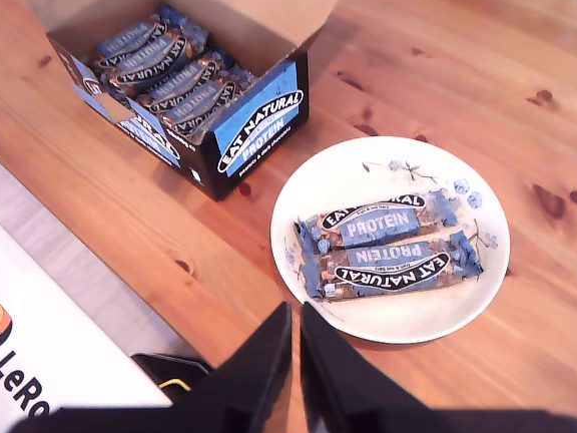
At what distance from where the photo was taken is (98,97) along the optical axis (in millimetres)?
412

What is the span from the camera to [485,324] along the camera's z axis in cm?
36.8

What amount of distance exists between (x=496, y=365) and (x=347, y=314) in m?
0.120

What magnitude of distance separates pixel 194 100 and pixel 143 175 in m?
0.097

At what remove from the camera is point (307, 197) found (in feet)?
1.376

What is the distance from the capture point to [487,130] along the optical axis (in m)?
0.469

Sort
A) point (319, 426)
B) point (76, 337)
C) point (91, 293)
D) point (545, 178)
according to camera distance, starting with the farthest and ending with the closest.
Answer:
point (91, 293) > point (545, 178) > point (76, 337) > point (319, 426)

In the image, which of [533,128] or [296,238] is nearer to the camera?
[296,238]

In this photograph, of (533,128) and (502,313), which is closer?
(502,313)

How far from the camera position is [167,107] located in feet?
1.597

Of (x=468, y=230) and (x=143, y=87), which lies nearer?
(x=468, y=230)

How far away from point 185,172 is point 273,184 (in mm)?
87

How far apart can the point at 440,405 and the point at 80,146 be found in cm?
43.4

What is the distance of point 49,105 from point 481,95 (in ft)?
1.607

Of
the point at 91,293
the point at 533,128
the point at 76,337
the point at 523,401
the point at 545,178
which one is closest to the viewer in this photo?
the point at 523,401

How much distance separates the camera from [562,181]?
17.00 inches

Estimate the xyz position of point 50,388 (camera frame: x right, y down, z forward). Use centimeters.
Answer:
(-18.0, 13.0, 34.3)

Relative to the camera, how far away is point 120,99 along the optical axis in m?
0.481

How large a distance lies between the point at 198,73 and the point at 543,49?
394mm

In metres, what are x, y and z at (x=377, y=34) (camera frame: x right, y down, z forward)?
(0.108, -0.222, 0.558)

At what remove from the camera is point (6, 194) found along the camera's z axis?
138.7 centimetres

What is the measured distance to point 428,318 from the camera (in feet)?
1.170

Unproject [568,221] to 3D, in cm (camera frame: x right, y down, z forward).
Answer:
(25.2, 0.4, 41.0)
